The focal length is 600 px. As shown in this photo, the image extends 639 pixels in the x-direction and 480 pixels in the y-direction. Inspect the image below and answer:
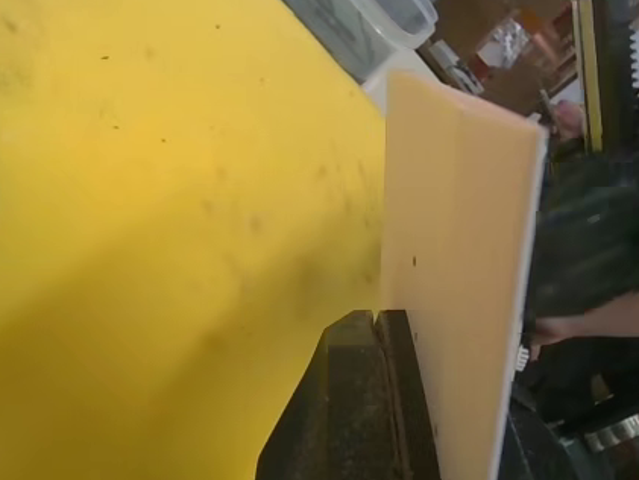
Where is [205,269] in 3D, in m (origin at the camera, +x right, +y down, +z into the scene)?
(-0.039, 0.010, 0.207)

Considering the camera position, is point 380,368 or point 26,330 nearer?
point 380,368

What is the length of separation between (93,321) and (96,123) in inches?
3.13

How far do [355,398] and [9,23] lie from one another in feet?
0.67

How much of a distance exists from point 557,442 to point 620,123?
0.384 ft

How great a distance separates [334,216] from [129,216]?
4.35 inches

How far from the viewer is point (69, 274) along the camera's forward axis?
169 millimetres

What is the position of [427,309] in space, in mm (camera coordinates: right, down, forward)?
(12, 8, 68)

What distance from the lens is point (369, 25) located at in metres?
0.40

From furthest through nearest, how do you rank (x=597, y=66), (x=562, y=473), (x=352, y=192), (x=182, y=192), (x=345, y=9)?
(x=345, y=9) > (x=352, y=192) > (x=182, y=192) > (x=597, y=66) > (x=562, y=473)

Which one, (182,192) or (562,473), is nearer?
(562,473)

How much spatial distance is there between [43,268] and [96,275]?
0.050 ft

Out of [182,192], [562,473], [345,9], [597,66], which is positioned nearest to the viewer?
[562,473]

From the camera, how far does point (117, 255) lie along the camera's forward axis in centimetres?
18.5

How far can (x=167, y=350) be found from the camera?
17.7cm

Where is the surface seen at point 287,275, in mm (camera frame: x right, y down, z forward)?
(-12, 14, 235)

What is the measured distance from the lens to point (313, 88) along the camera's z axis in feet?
1.19

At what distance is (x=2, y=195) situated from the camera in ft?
0.56

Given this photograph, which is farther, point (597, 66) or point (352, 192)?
point (352, 192)

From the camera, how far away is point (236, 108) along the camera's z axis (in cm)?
28.2

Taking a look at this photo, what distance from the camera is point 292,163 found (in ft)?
0.94

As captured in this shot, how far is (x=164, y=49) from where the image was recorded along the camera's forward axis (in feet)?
0.89

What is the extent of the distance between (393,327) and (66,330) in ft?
0.37
